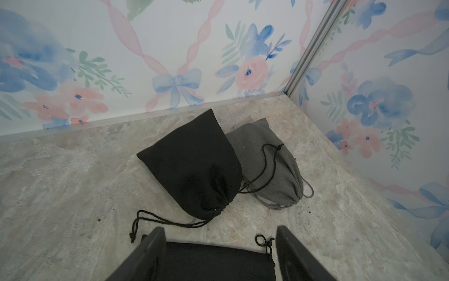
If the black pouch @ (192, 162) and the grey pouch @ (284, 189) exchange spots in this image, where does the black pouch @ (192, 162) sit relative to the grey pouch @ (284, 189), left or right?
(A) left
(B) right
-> B
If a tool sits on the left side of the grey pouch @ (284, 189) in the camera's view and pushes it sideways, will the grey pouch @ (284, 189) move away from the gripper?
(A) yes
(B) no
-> A
